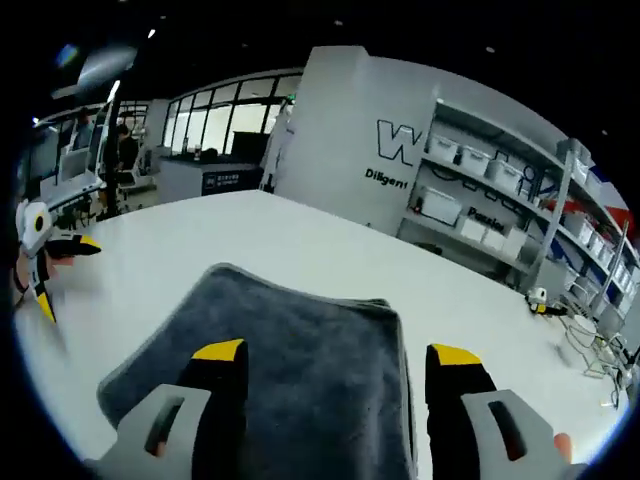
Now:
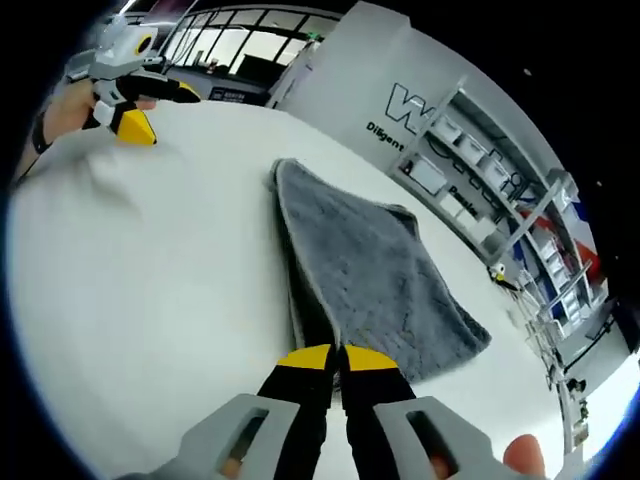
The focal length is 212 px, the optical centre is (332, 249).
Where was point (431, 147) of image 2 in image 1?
[435, 174]
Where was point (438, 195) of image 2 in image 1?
[457, 224]
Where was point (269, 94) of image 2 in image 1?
[261, 168]
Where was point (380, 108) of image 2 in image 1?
[372, 151]
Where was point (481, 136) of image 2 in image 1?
[478, 142]
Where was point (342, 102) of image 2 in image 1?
[334, 157]
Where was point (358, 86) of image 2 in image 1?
[344, 136]
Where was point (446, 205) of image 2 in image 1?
[468, 232]
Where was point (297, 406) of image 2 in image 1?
on the gripper
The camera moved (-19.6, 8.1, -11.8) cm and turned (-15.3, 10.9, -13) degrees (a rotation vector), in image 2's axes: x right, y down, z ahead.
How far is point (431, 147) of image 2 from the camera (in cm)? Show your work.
In image 1: (435, 174)
Lens distortion: too large to triangulate
Depth by eye: about 212.1 cm
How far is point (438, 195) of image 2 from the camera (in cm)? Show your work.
In image 1: (457, 224)
Lens distortion: too large to triangulate
Depth by eye: about 203.1 cm
